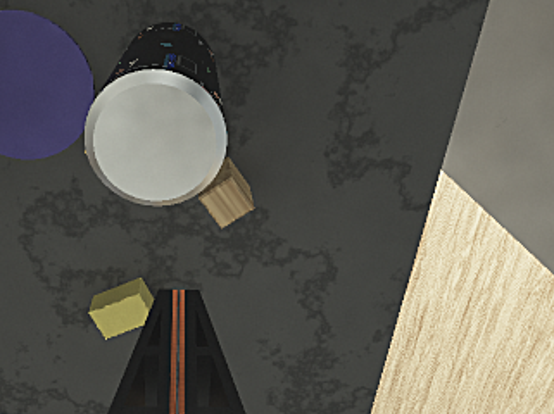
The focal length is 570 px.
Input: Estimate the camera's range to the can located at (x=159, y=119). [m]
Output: 0.200 m
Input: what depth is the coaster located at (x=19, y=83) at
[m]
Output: 0.310 m
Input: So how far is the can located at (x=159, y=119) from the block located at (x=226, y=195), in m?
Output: 0.127 m
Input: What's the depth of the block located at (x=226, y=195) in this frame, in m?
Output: 0.323 m
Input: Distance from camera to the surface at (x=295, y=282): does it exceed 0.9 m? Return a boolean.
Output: False
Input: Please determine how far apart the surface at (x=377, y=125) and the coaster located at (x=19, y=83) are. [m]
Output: 0.212 m
